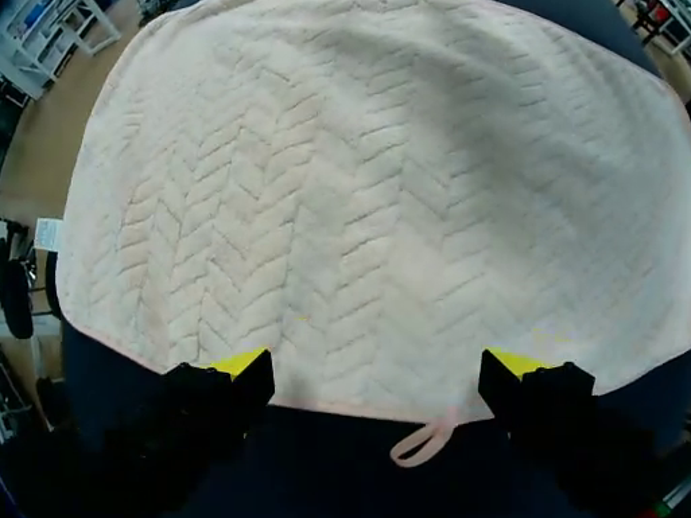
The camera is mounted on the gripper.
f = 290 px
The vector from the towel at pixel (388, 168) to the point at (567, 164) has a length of 12 centimeters.
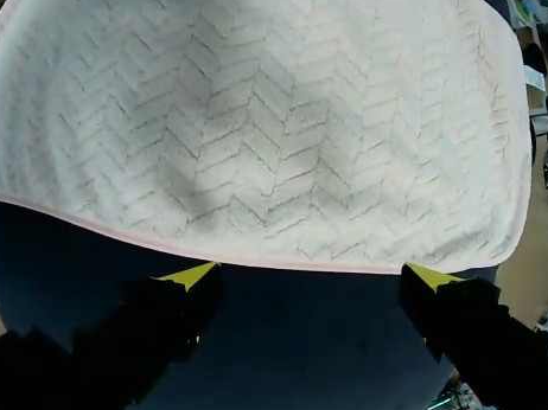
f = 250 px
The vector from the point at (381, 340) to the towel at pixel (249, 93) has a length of 25 centimeters.
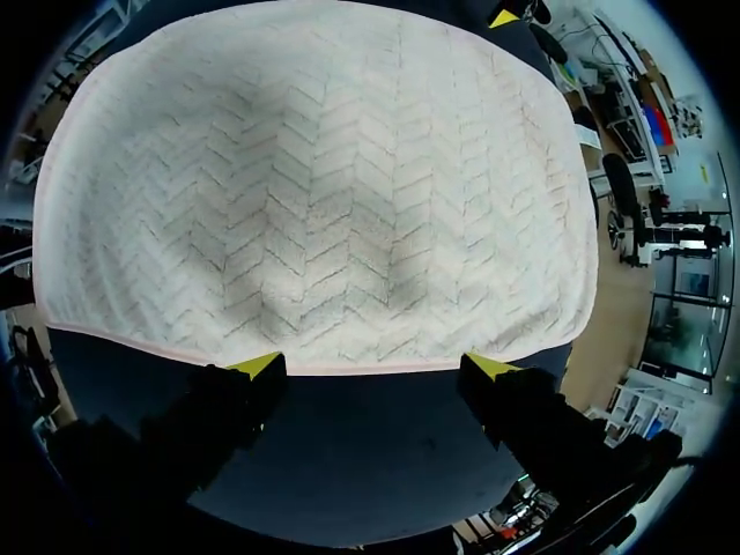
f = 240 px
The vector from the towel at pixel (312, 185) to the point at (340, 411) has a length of 16 centimeters.
